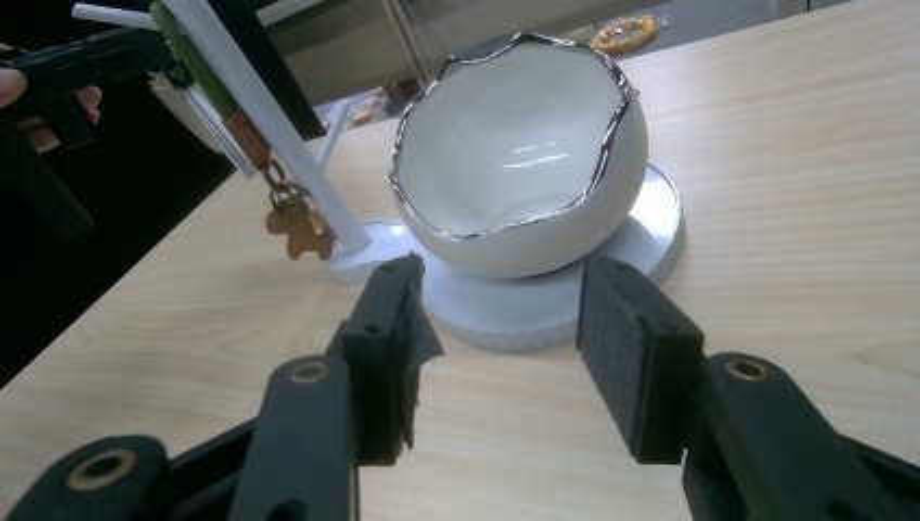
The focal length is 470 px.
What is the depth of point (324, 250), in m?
0.351
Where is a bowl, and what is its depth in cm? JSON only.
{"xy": [519, 163], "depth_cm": 28.9}
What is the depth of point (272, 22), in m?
1.737
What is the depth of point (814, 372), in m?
0.182
